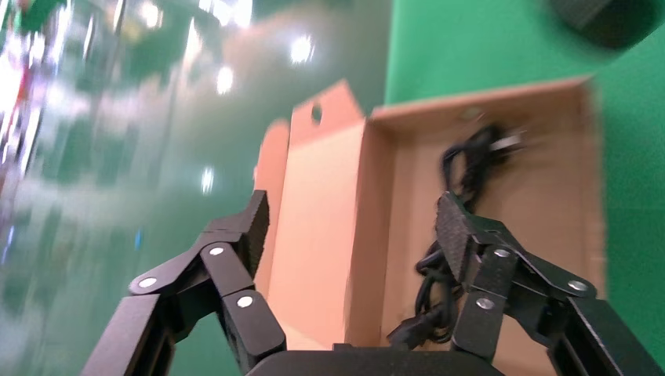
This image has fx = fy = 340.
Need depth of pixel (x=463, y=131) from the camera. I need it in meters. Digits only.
0.325

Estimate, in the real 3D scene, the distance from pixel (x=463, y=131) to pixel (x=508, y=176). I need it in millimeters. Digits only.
61

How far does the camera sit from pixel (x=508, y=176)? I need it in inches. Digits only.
11.5

